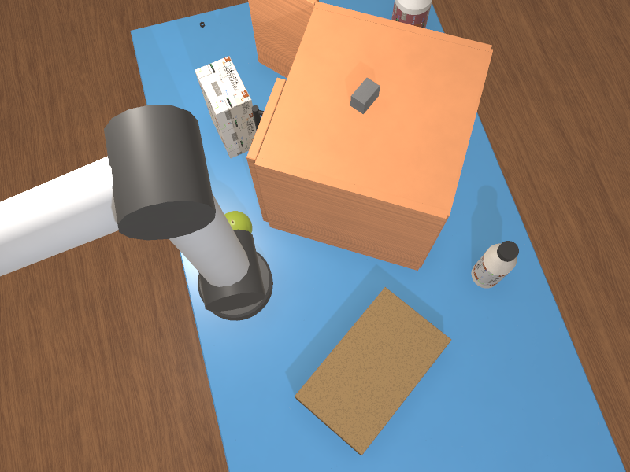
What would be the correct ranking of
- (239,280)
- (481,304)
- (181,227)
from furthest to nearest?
(481,304) → (239,280) → (181,227)

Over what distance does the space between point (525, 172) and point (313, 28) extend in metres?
1.361

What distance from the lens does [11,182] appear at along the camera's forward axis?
2113 mm

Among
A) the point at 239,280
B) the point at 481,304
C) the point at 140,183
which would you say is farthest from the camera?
the point at 481,304

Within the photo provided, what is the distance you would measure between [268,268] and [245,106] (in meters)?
0.273

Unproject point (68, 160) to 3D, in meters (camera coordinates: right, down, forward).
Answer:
(-0.840, -0.259, 2.136)

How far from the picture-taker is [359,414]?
37.63 inches

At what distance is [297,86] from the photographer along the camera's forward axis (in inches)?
35.80

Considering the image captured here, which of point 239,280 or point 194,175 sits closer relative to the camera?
point 194,175

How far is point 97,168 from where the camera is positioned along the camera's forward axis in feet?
2.032

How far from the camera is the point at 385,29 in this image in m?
0.939

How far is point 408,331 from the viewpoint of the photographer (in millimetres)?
995

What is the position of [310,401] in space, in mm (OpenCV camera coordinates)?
(-7, 255, 963)

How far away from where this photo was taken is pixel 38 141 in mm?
2161

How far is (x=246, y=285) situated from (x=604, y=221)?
1.517 meters

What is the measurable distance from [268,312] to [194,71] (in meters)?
0.504

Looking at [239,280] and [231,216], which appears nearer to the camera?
[239,280]

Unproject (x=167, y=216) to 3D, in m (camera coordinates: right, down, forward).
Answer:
(-0.143, -0.019, 0.606)

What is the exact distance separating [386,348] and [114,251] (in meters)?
1.298

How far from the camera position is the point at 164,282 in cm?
199.5

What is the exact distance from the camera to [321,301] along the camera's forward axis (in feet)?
3.539

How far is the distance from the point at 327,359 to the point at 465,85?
46.4 cm
